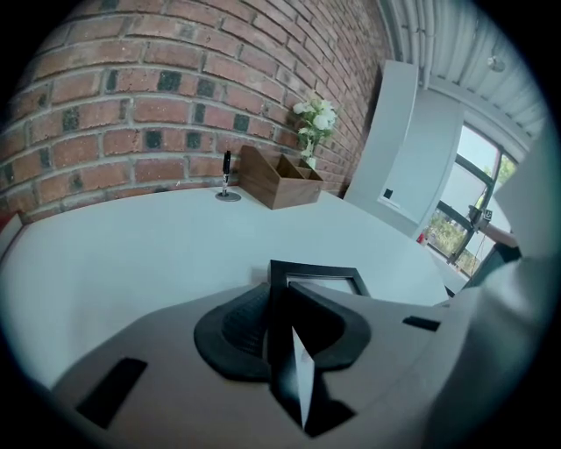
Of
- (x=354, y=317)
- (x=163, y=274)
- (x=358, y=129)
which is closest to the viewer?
(x=354, y=317)

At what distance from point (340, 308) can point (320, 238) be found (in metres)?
0.178

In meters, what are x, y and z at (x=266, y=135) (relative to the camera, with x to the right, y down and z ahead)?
(-0.037, -0.249, 0.344)

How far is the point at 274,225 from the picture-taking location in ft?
0.762

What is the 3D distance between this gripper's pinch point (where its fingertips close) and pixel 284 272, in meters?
0.012

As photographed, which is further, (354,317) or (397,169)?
(397,169)

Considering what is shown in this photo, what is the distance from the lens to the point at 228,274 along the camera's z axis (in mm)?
128

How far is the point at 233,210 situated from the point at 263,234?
0.281ft

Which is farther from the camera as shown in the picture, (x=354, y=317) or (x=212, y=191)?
(x=212, y=191)

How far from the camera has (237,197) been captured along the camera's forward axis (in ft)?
0.949

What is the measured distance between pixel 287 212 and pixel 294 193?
0.168ft

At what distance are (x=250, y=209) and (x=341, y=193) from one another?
3.612ft

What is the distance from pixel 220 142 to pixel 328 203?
368 millimetres

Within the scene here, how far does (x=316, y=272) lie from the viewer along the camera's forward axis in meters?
0.129

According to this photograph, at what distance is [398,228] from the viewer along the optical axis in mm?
760

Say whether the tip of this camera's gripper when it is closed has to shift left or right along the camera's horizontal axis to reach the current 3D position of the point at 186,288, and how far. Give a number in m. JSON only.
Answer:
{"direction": "left", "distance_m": 0.095}

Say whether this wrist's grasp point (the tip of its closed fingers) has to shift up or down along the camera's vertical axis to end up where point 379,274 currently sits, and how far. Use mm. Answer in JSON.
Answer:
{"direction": "down", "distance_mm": 36}

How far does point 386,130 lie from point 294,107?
2.751ft

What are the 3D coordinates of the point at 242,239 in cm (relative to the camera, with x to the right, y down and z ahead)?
(-5.1, 2.7, 18.1)

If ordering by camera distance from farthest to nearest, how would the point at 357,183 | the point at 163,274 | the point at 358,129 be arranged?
the point at 357,183 > the point at 358,129 > the point at 163,274

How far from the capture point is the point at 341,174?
914 millimetres

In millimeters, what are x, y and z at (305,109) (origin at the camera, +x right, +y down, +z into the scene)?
(79, -333, 320)

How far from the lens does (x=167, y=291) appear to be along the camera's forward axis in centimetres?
9.2

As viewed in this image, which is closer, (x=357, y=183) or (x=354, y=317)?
(x=354, y=317)

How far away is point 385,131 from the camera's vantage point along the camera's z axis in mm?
679

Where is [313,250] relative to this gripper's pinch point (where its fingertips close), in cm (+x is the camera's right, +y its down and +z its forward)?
(4.6, -0.8, 8.9)

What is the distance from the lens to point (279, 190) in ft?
0.861
